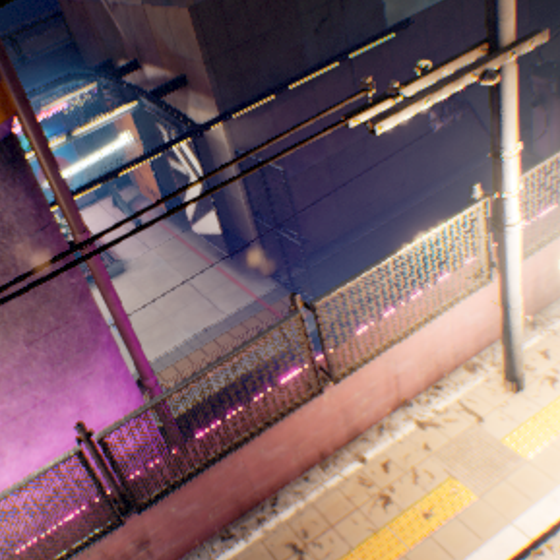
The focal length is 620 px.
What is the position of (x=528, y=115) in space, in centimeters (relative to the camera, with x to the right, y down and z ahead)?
(898, -626, 2535)

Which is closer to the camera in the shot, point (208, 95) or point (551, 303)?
point (551, 303)

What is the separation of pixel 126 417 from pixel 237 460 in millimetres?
1631

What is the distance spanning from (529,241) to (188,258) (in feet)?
53.7

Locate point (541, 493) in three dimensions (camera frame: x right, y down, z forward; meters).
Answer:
(2.53, 2.13, 6.96)

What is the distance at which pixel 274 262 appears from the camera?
69.0 ft

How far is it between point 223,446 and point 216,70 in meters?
12.9

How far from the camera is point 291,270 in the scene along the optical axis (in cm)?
2122

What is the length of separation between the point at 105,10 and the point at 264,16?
273 inches

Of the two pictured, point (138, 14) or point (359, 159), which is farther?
point (359, 159)

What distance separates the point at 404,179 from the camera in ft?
75.3

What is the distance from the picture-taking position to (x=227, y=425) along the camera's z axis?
6.46m

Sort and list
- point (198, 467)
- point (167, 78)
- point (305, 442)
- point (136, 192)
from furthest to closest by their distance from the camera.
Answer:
point (136, 192) → point (167, 78) → point (305, 442) → point (198, 467)

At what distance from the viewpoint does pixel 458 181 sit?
23457 mm

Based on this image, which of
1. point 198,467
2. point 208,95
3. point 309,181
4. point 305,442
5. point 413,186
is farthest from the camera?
point 413,186

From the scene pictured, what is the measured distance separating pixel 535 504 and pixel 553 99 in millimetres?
7864

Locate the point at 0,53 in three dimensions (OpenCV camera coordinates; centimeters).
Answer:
(-291, -237, 596)

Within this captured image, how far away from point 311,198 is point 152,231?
787 cm

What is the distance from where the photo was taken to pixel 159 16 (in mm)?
17378

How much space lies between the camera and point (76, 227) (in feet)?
23.7

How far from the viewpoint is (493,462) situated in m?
7.33

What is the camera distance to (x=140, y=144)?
22231mm
